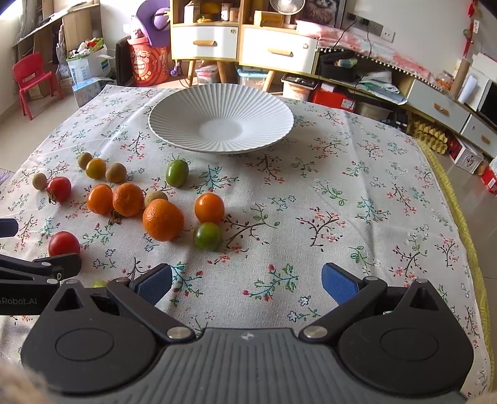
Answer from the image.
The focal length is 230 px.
required jaw opening for the green tomato at (207, 235):
0.027 meters
camera-to-large orange at (162, 220) distance:
0.195 meters
measured distance the large orange at (162, 220) to the green tomato at (207, 235):
0.043 meters
measured depth of the green tomato at (207, 235):
0.207 meters
